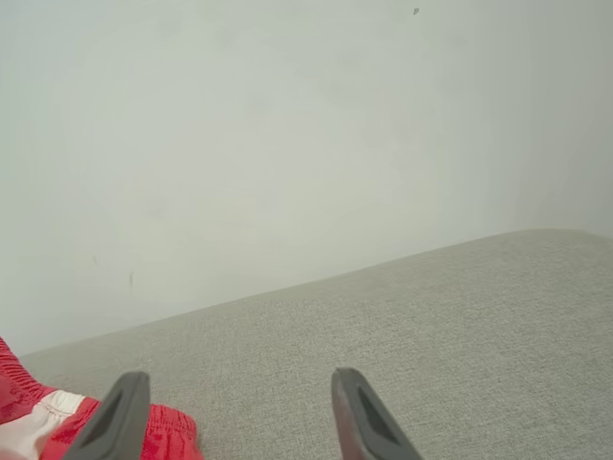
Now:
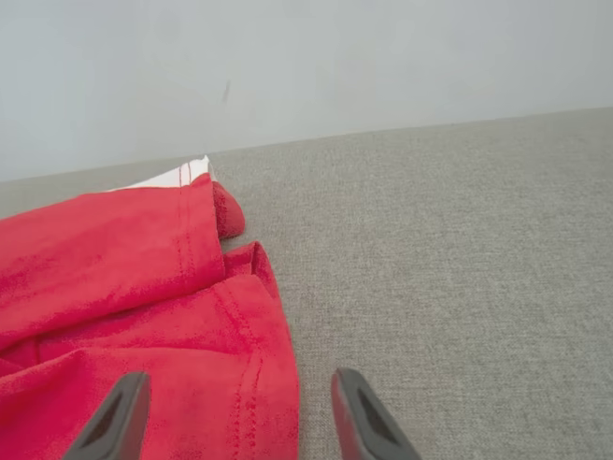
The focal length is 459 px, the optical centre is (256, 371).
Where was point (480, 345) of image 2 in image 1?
[297, 455]
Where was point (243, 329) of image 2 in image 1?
out of view
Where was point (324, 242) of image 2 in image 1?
[191, 395]
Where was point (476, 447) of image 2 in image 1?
out of view
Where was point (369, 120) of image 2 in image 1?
[249, 287]
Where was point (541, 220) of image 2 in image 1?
[346, 353]
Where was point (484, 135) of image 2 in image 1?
[314, 294]
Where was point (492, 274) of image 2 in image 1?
[309, 400]
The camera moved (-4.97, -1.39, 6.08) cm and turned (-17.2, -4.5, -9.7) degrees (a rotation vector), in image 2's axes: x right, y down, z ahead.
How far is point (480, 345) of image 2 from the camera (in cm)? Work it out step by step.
Match in image 1: (297, 455)
Lens distortion: small
With the camera's turn undone = (297, 455) rotated by (17.2, 4.5, 9.7) degrees = (330, 326)
Shift in x = 330 - 480 = -150 px
Pixels from centre = 330 - 256 = 74 px
Depth = (focal length * move right - pixels from centre * move ahead) / shift = (459 * (-4.97) - 74 * 6.08) / (-150) = (-2281.23 - 449.92) / (-150) = -2731.15 / (-150) = 18.2 cm
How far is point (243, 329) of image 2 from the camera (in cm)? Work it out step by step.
Match in image 1: out of view, so can't triangulate
Depth ≈ 17.8 cm
